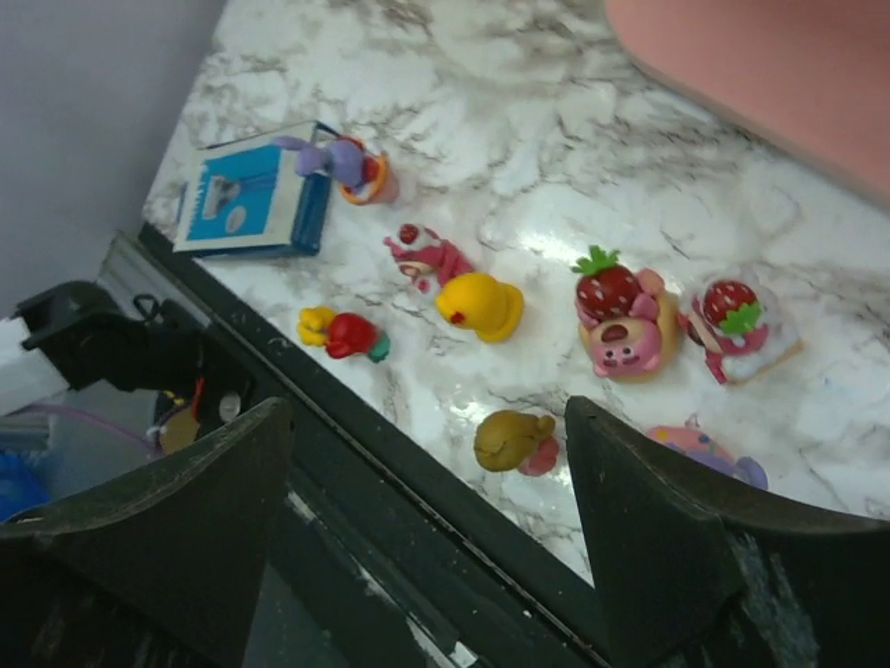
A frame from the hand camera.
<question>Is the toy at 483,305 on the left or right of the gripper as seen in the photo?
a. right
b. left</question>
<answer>a.</answer>
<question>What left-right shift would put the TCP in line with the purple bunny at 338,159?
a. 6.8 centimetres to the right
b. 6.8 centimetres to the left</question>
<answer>b.</answer>
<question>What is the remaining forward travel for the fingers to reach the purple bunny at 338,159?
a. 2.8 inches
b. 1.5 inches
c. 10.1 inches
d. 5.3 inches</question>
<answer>c.</answer>
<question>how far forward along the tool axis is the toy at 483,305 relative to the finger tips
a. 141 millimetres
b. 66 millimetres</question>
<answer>a.</answer>
